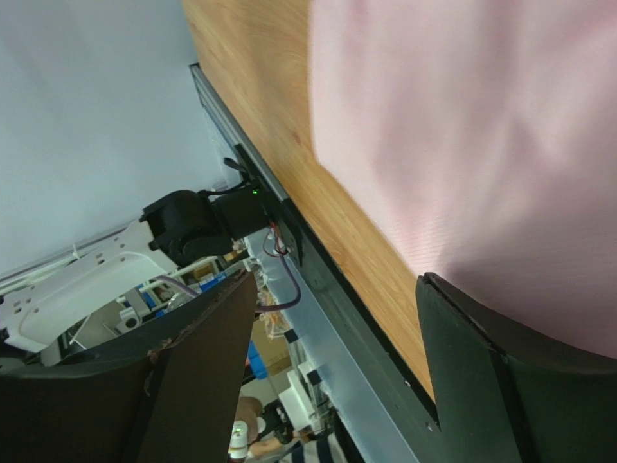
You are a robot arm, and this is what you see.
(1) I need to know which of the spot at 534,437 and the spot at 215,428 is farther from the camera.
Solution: The spot at 215,428
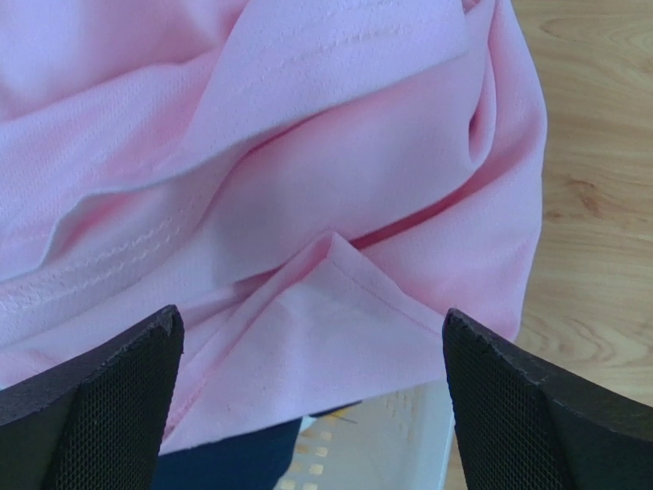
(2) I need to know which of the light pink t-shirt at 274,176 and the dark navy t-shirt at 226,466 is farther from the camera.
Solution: The dark navy t-shirt
